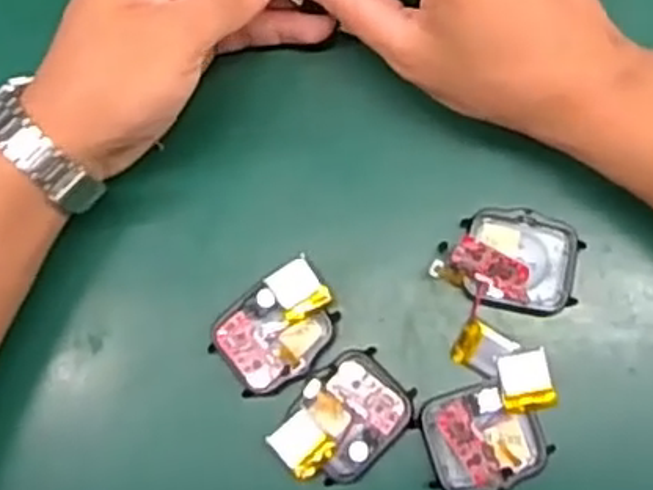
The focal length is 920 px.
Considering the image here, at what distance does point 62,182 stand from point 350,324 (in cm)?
12.7

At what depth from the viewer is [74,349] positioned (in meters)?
0.387

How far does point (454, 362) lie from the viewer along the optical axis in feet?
1.225

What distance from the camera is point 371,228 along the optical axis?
1.278 ft

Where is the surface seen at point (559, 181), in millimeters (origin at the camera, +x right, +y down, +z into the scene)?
(97, -27, 380)

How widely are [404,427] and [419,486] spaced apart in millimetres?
23

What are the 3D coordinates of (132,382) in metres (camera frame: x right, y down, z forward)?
(-0.079, 0.055, 0.386)

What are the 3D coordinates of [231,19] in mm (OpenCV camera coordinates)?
(-36, -86, 347)

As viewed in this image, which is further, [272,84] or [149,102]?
[272,84]

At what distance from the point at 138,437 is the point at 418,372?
11.5cm

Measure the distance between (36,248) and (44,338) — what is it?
43 millimetres

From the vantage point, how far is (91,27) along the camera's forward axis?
328mm

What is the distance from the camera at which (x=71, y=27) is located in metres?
0.336

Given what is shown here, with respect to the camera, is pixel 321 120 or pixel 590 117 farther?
pixel 321 120

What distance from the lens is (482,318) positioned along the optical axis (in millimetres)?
374

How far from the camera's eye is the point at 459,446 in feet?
1.181

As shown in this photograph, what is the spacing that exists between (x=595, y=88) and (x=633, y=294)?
95mm

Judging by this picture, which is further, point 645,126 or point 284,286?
point 284,286

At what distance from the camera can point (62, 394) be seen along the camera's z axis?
38.5 centimetres

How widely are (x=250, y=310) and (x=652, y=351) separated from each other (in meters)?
0.160

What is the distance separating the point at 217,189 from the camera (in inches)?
15.58
